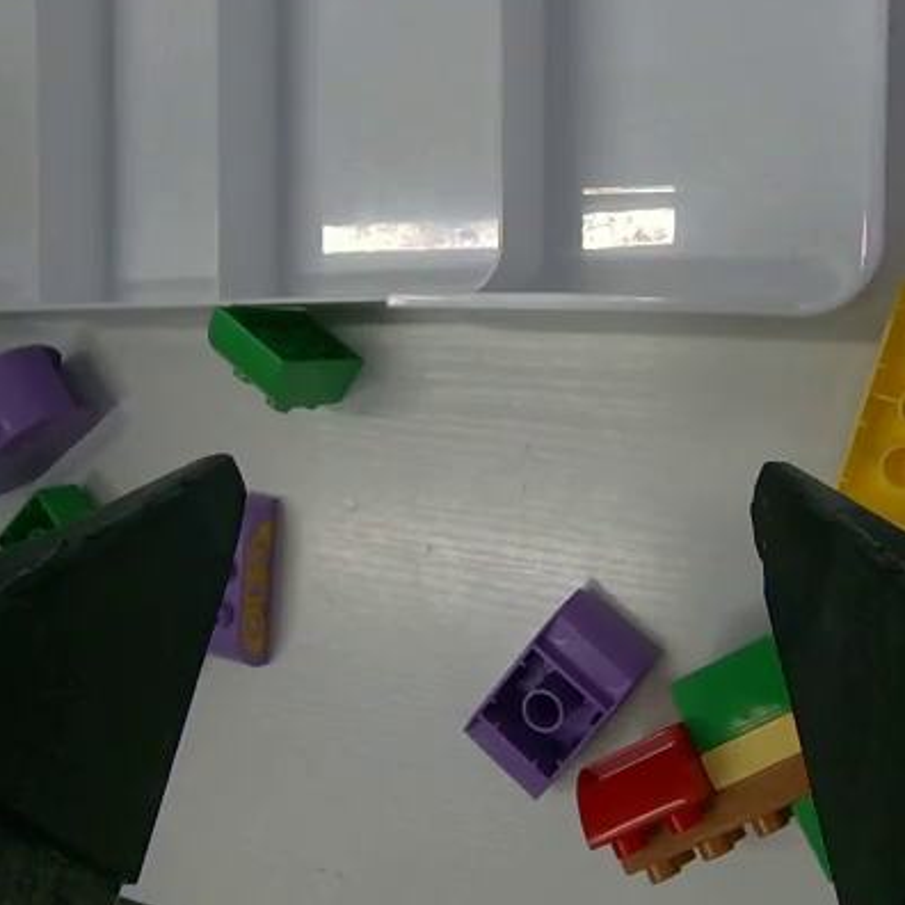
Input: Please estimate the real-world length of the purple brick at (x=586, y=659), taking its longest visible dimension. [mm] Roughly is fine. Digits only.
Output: 62
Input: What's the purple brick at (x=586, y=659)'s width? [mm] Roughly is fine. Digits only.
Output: 32
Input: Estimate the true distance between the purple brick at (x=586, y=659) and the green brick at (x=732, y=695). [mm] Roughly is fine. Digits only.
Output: 50
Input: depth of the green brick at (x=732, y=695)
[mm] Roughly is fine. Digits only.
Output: 239
